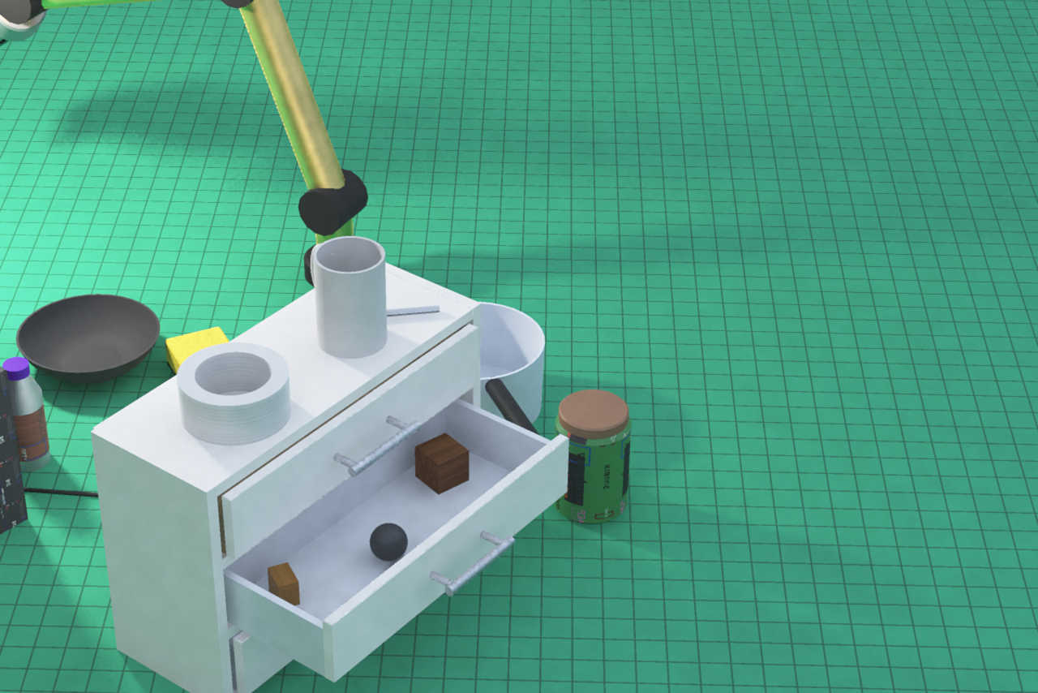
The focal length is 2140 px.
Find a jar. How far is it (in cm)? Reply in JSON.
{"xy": [594, 455], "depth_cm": 240.0}
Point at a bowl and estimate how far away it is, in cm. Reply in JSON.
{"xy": [88, 337], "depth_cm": 275.4}
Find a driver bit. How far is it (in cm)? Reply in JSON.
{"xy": [413, 311], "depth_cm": 229.6}
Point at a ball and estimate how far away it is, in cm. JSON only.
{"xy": [388, 542], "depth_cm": 221.0}
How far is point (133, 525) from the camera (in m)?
2.14
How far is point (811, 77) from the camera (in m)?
3.41
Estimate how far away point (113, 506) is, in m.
2.15
